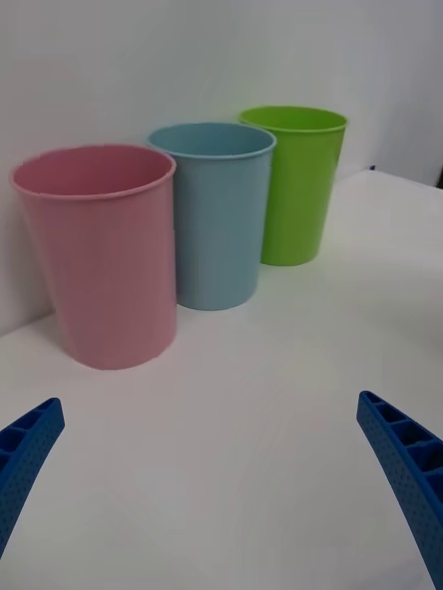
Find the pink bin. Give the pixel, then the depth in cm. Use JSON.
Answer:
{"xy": [105, 255], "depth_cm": 37.8}

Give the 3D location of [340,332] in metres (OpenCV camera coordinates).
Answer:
(0.161, 0.051, 0.533)

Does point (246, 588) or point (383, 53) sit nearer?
point (246, 588)

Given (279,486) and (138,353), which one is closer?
(279,486)

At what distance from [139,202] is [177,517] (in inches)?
11.12

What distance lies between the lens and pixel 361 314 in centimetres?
56.6

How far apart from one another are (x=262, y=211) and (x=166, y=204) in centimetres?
17.1

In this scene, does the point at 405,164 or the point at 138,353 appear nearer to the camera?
the point at 138,353

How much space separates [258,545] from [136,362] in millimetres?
240

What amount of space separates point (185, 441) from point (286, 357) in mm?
168

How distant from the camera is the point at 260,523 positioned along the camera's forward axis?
0.334 meters

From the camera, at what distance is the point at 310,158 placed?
559 millimetres

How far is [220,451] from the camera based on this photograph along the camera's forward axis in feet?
1.269

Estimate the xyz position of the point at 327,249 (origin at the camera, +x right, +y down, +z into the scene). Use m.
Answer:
(0.192, -0.082, 0.714)

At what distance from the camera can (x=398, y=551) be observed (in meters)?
0.319

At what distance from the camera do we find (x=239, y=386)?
17.91 inches

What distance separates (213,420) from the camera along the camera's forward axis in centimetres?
41.7

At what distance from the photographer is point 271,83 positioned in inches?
25.66
